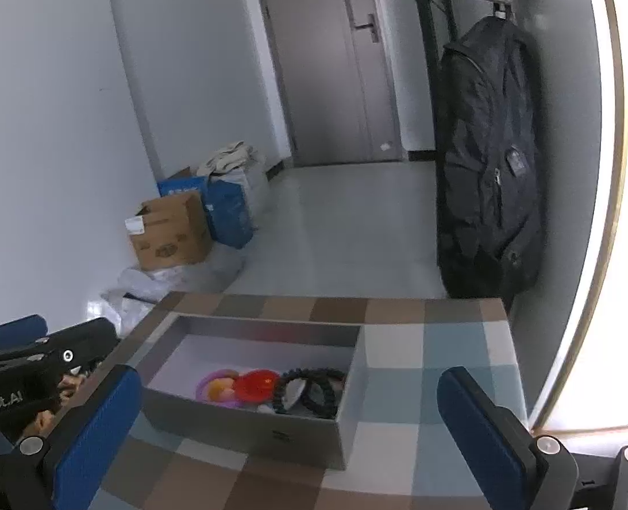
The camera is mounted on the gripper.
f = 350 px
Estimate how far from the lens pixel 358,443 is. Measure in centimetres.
~23.9 cm

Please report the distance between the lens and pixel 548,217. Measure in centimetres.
~43.1 cm

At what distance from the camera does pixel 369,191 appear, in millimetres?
~1999 mm

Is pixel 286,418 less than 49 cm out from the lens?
Yes

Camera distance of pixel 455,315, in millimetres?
~349 mm

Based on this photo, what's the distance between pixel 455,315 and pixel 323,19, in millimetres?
~2426 mm

